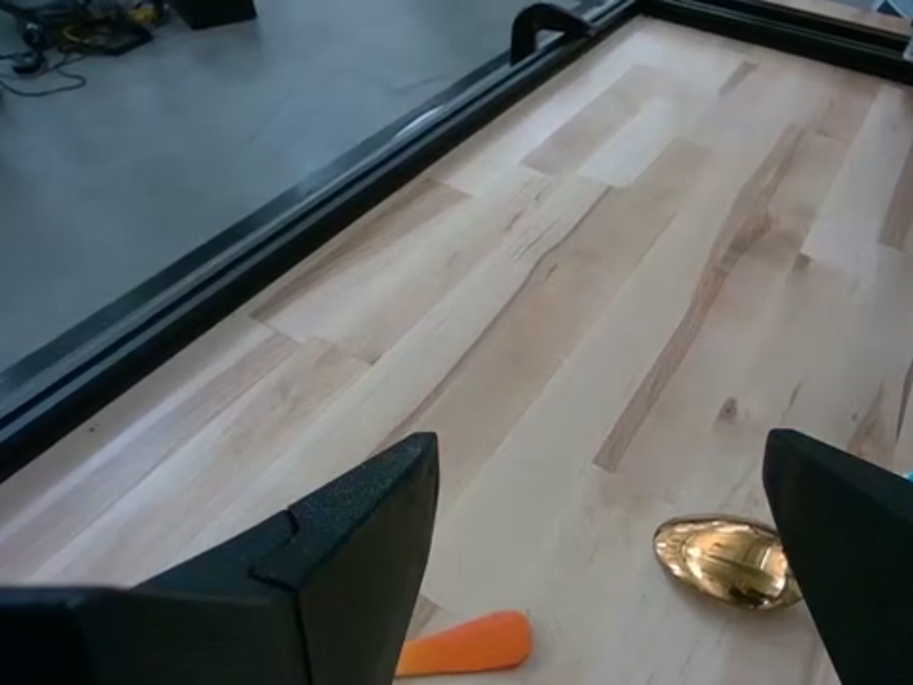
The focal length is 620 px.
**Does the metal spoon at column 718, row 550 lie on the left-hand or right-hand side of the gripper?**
Right!

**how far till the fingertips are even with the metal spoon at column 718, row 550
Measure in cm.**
12.9 centimeters forward.

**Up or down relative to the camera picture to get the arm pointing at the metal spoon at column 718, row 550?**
Down.

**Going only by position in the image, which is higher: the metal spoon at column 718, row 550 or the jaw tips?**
The jaw tips.

